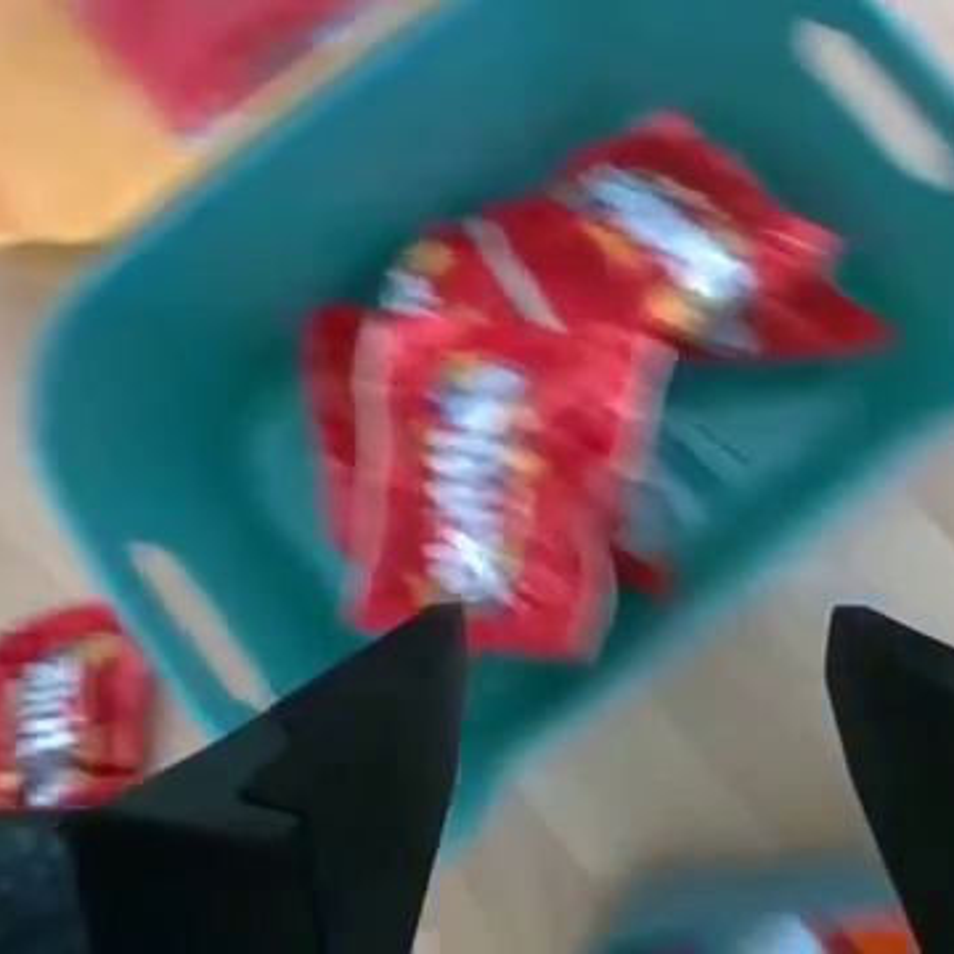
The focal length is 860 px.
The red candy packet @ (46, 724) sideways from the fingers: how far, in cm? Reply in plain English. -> 15.7 cm left, approximately.
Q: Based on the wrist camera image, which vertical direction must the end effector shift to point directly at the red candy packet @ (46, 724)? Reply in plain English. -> Down, in its own frame.
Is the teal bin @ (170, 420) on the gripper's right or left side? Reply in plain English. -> Looks like left.
